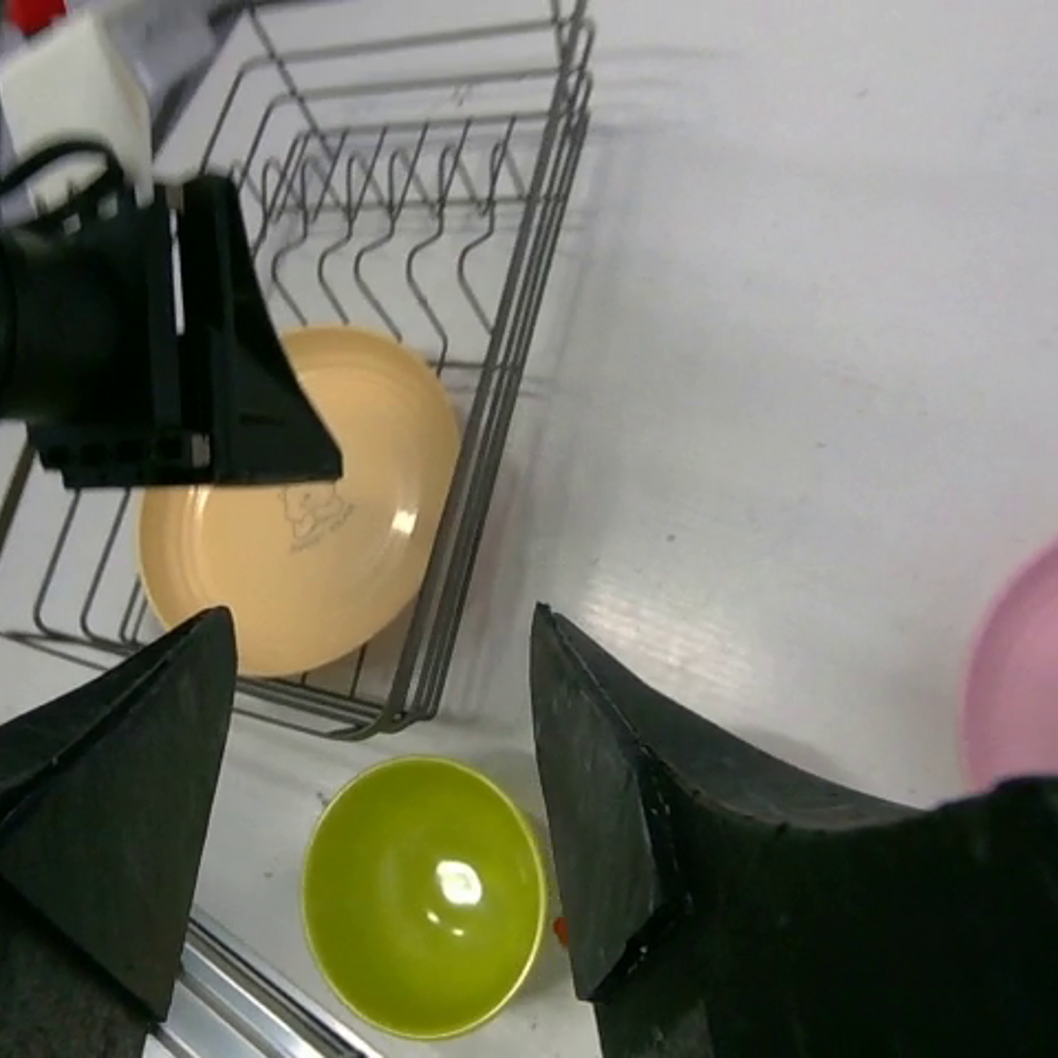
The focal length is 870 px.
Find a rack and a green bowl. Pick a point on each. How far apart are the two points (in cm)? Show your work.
Rack: at (404, 199), depth ≈ 56.8 cm
Green bowl: at (424, 869), depth ≈ 40.0 cm
Gap in the image plane ≈ 37.4 cm
Depth gap = 56.8 - 40.0 = 16.8 cm
Total distance = √(gap in the image plane² + depth gap²) = √(37.4² + 16.8²) = 41.0 cm
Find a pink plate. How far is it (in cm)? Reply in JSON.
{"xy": [1032, 688], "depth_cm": 34.5}
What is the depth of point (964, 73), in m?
0.449
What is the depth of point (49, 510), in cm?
60.6
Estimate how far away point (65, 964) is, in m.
0.078
